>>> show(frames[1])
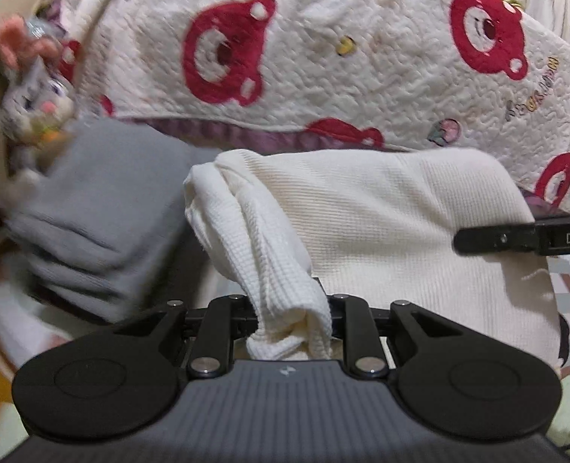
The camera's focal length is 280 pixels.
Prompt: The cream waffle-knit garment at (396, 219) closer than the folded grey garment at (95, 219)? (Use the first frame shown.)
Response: Yes.

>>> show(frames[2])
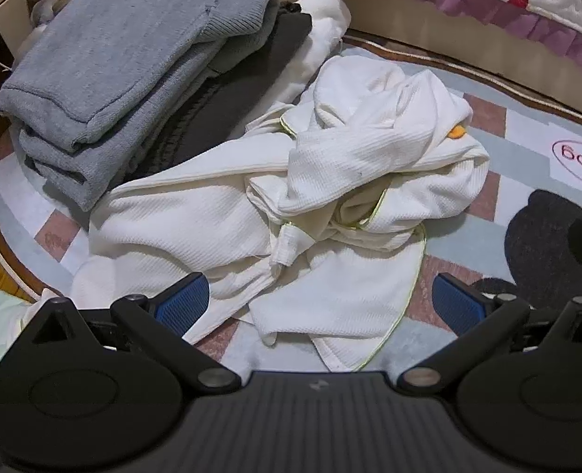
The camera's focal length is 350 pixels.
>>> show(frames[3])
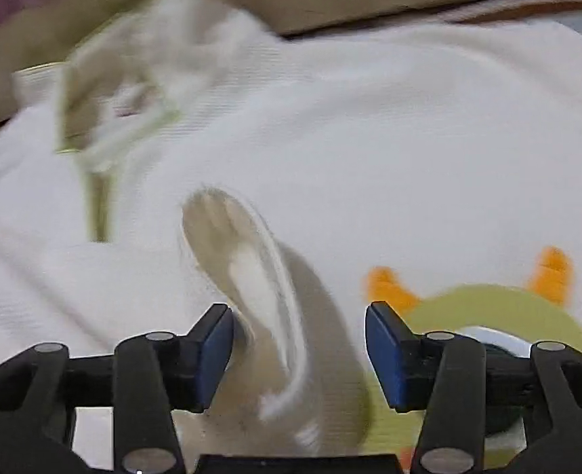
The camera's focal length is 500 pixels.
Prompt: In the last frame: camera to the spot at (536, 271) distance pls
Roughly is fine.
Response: Seen from the camera, the spot at (536, 271) lies at a depth of 7 inches.

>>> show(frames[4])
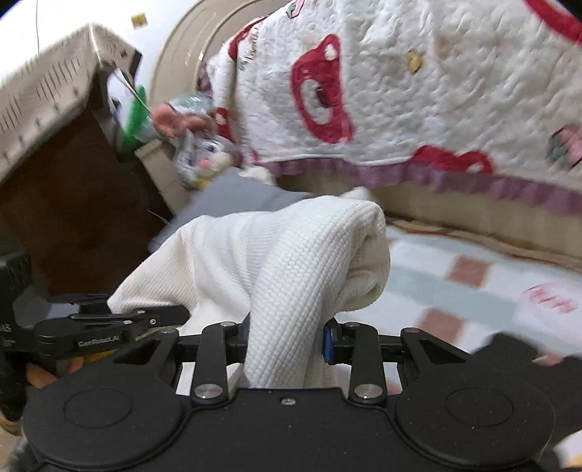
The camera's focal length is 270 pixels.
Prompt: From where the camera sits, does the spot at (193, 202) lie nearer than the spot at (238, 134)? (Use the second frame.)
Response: Yes.

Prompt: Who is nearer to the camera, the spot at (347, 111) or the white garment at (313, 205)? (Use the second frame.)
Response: Out of the spot at (347, 111) and the white garment at (313, 205), closest to the camera is the white garment at (313, 205).

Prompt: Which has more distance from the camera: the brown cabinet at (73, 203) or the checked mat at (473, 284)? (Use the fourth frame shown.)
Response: Comparing the brown cabinet at (73, 203) and the checked mat at (473, 284), the more distant object is the brown cabinet.

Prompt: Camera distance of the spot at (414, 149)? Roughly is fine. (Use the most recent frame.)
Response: From where the picture was taken, the spot at (414, 149) is about 17 inches away.

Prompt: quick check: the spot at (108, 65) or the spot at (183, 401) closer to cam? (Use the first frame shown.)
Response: Checking the spot at (108, 65) against the spot at (183, 401), the one with less depth is the spot at (183, 401).

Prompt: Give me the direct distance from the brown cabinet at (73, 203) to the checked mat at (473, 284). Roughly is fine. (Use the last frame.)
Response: Straight-line distance, the brown cabinet at (73, 203) to the checked mat at (473, 284): 33 inches.

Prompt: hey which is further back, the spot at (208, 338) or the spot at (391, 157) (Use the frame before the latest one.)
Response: Checking the spot at (208, 338) against the spot at (391, 157), the farther from the camera turns out to be the spot at (391, 157).

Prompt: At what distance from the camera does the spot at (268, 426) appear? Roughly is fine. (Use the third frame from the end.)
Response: The spot at (268, 426) appears at a camera distance of 2 inches.

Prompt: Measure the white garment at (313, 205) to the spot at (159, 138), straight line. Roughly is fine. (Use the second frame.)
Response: The estimated distance from the spot at (159, 138) to the white garment at (313, 205) is 6 inches.

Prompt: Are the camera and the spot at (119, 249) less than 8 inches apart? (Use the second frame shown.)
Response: No.

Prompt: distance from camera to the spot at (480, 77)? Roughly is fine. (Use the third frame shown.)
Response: In camera coordinates, the spot at (480, 77) has a depth of 10 inches.

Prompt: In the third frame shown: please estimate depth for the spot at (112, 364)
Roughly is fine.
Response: Measured from the camera, the spot at (112, 364) is 3 inches away.

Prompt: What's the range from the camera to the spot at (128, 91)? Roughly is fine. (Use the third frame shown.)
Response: The distance from the camera to the spot at (128, 91) comes out to 12 inches.

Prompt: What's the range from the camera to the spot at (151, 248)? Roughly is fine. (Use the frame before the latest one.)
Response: The distance from the camera to the spot at (151, 248) is 10 inches.

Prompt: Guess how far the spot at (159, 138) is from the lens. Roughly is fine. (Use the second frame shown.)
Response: From where the picture was taken, the spot at (159, 138) is about 12 inches away.

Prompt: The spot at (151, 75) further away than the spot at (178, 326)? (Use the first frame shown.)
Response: Yes.

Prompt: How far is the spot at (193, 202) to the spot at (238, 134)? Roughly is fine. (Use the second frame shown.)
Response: Measured point to point, the spot at (193, 202) and the spot at (238, 134) are 4 inches apart.

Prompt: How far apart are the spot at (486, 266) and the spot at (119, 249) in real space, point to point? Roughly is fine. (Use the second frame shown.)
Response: The spot at (486, 266) and the spot at (119, 249) are 14 inches apart.

